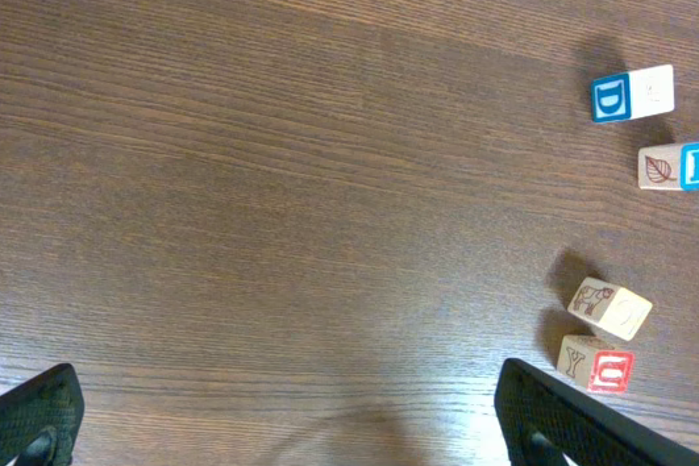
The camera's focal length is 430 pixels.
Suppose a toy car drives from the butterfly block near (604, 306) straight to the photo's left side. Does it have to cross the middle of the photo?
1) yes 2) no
1) yes
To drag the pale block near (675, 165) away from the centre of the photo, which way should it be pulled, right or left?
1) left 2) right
2) right
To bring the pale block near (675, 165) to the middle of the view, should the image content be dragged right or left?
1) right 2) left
2) left
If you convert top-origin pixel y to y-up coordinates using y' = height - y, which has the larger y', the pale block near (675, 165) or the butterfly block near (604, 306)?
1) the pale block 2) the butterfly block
1) the pale block
